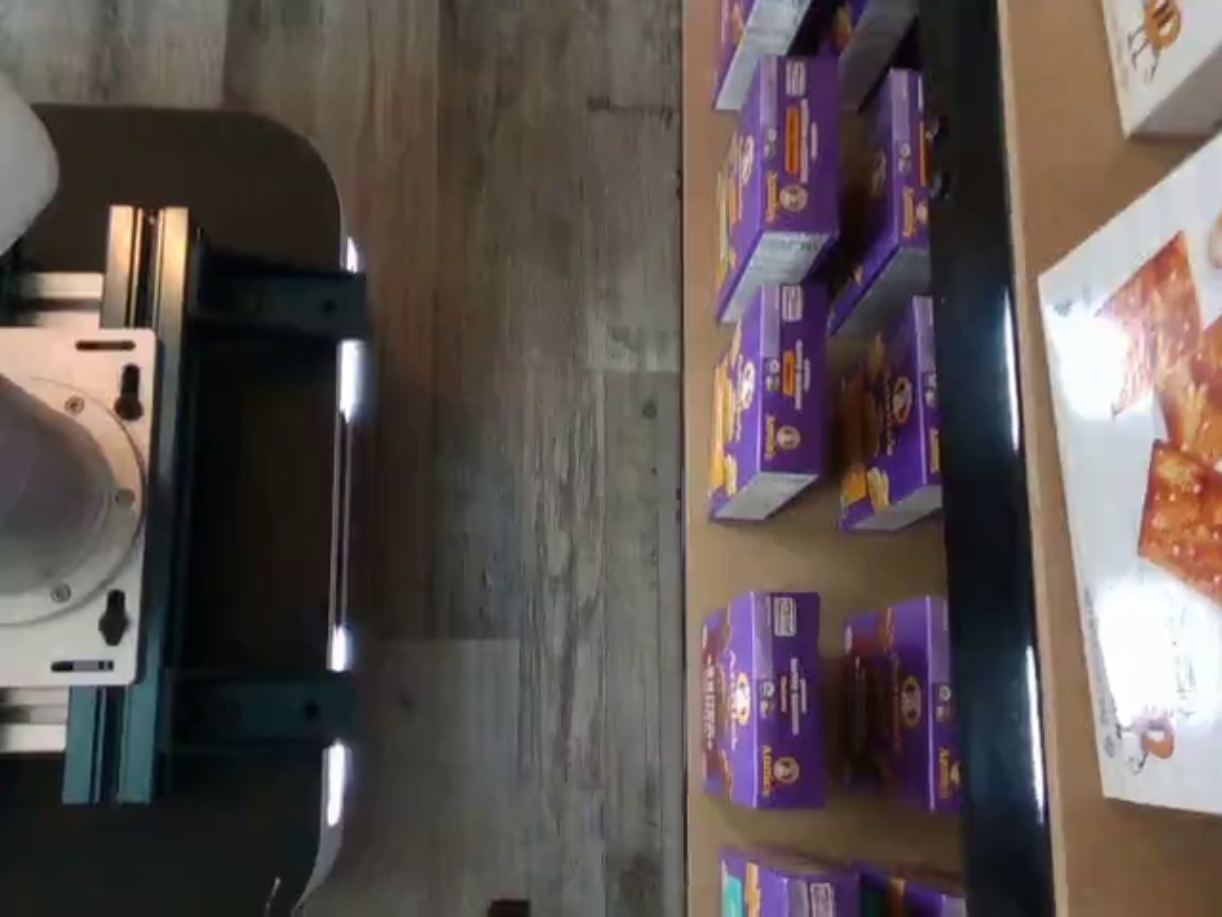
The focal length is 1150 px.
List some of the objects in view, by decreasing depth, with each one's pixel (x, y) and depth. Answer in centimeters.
- purple snack box: [881, 262], 86.7 cm
- purple snack box: [888, 411], 86.6 cm
- purple snack box: [778, 205], 82.4 cm
- purple snack box: [902, 713], 80.1 cm
- purple snack box: [770, 423], 78.7 cm
- purple snack box: [762, 742], 73.8 cm
- white box: [1133, 318], 27.3 cm

